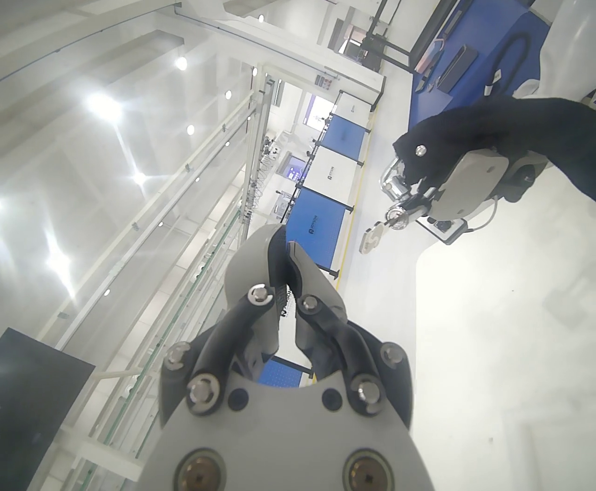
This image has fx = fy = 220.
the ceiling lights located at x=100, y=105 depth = 3.70m
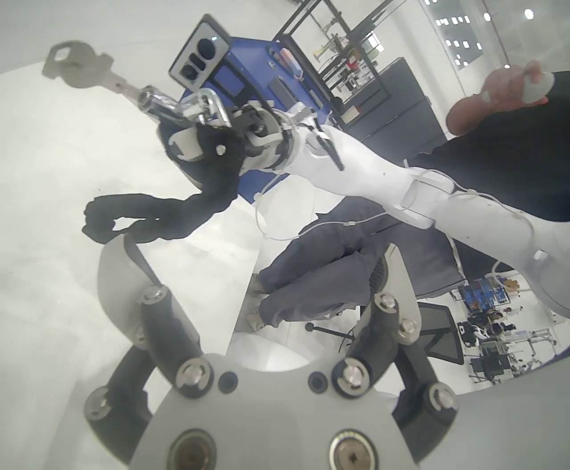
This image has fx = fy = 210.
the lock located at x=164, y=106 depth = 0.14m
